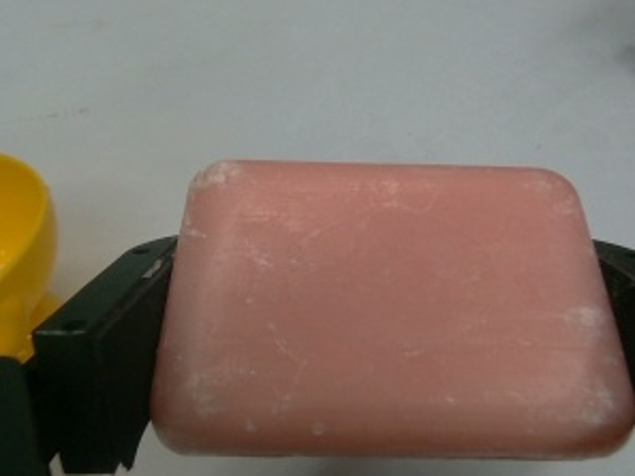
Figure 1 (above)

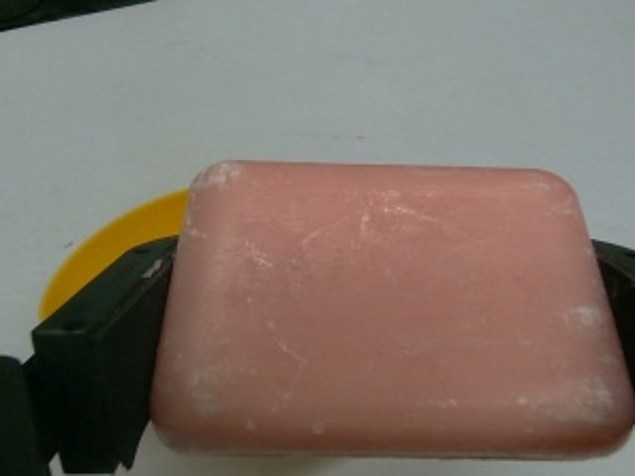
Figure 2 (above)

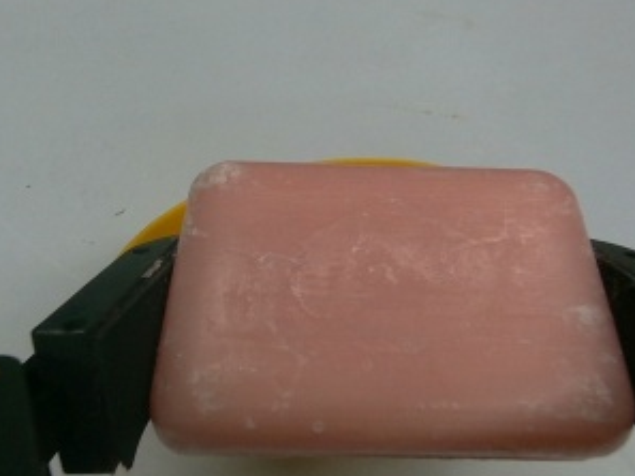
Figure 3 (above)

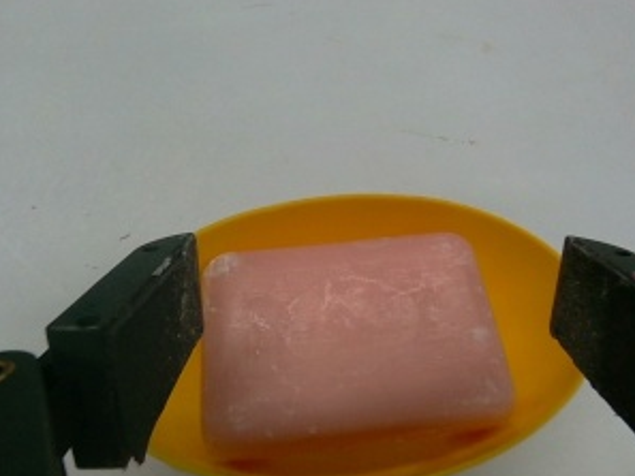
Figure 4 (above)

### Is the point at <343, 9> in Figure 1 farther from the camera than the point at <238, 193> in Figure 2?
Yes.

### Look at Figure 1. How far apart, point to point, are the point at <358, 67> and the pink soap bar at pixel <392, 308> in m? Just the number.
0.192

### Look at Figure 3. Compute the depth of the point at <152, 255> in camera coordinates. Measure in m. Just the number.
0.086

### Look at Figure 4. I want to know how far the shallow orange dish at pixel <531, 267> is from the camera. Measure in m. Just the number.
0.131

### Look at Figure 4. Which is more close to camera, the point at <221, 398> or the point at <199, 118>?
point at <221, 398>

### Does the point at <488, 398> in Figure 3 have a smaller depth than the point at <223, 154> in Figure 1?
Yes.

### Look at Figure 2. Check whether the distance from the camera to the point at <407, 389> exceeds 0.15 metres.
No.

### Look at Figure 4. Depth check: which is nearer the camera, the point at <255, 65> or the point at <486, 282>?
point at <486, 282>

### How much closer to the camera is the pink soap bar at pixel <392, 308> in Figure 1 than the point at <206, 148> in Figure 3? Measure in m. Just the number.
0.140

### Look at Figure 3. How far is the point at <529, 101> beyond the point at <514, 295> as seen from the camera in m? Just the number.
0.152

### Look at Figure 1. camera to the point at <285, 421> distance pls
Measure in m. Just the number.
0.067

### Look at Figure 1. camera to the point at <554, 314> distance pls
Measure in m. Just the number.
0.073

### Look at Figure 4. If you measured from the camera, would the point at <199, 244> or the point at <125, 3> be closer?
point at <199, 244>

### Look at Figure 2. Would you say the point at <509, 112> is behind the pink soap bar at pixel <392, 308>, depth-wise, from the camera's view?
Yes.

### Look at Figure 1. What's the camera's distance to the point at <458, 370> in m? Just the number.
0.069

